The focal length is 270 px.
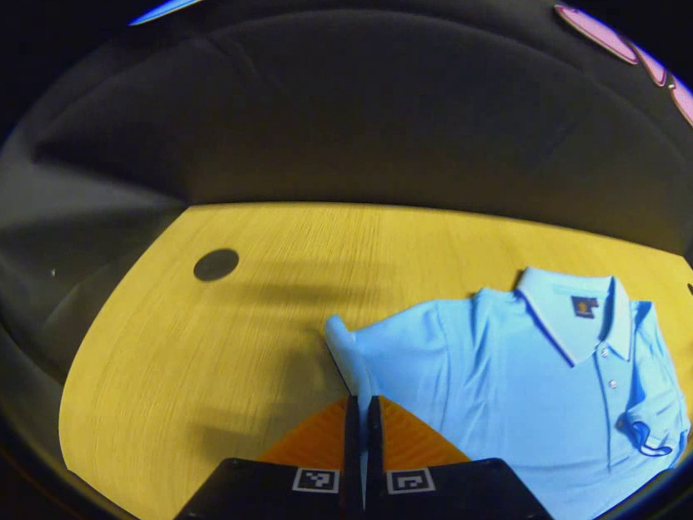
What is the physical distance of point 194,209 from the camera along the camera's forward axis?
0.38 meters

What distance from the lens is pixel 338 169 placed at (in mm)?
289

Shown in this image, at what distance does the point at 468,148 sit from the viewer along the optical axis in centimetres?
23.2

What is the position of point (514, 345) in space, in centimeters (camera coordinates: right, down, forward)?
(13.3, 7.6, 17.5)

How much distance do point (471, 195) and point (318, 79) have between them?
0.23m

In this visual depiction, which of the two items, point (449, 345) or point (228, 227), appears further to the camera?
point (228, 227)

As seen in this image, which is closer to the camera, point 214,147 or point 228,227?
point 214,147

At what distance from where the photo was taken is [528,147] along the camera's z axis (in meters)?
0.21

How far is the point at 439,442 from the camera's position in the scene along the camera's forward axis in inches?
3.06

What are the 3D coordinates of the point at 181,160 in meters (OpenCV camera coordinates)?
(-0.209, -0.145, 0.270)

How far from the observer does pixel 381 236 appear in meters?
0.30

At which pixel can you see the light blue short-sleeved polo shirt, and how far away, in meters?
(524,392), 0.140 meters

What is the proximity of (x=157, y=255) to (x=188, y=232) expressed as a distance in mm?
58

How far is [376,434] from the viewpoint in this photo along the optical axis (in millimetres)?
89

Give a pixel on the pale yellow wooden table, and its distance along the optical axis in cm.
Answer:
[199,368], 17.6 cm

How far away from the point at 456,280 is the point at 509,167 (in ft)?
0.52

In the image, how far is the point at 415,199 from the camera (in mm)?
321

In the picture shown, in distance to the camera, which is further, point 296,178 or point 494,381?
point 296,178

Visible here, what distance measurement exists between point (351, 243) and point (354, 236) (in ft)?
0.04
